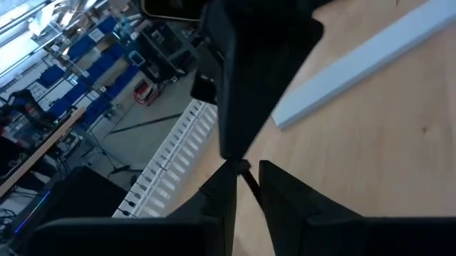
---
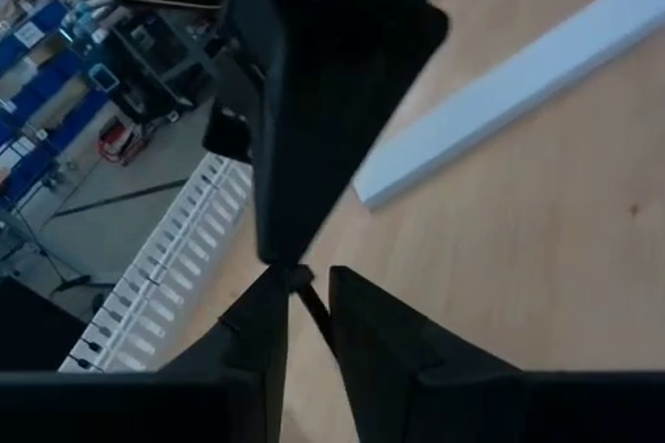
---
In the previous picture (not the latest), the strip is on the right.
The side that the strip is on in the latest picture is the right.
